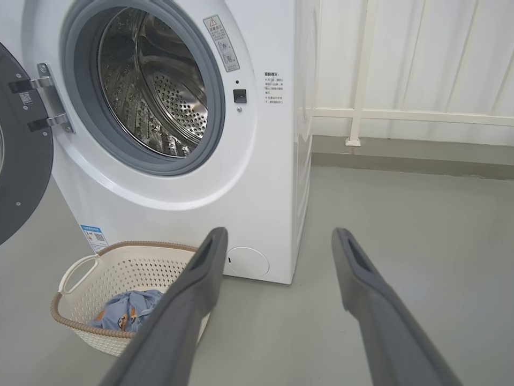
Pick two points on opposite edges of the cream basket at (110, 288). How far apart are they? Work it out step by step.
True size ≈ 22.7 cm
Opposite edges: (77, 334), (146, 241)
Size in pixels = √((146 - 77)² + (334 - 241)²) = 116 px
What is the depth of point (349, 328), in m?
0.56
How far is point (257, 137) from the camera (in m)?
0.46
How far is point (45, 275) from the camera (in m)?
0.72
